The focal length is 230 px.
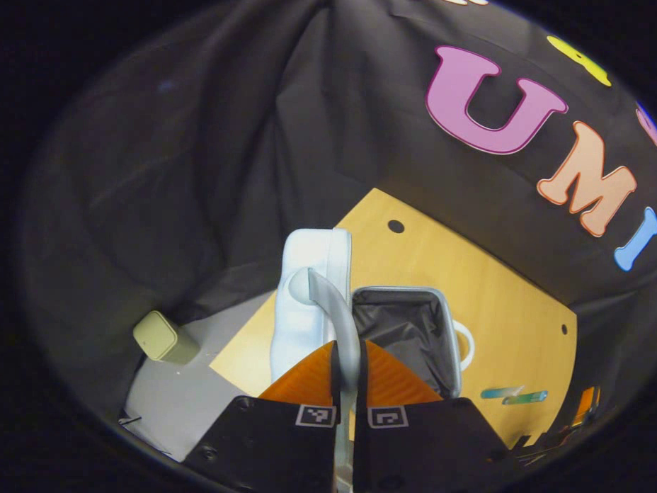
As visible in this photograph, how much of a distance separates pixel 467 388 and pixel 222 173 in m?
0.912

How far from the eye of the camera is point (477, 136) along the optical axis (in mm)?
394

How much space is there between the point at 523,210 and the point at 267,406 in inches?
27.40

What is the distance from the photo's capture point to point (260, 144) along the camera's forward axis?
2.119ft

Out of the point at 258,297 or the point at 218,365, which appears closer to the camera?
the point at 218,365

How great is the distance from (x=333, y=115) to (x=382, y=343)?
2.272 feet

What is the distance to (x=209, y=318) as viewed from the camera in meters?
0.987

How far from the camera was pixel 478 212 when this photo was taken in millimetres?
546

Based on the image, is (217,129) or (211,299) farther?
(211,299)

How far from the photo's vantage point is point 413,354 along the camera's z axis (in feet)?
1.196

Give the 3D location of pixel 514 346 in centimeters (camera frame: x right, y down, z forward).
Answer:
(48.7, 30.3, 39.5)

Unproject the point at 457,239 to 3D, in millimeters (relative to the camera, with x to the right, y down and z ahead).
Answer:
(399, -29, 621)

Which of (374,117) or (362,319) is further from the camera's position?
(374,117)

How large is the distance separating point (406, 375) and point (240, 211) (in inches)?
32.28

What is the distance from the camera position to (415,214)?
660 mm

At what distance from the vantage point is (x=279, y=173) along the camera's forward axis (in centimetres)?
79.6

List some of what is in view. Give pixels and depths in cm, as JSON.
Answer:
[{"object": "suitcase", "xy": [397, 335], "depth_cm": 39.2}, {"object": "table", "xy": [510, 312], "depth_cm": 46.4}]

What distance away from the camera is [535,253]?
1.589 feet
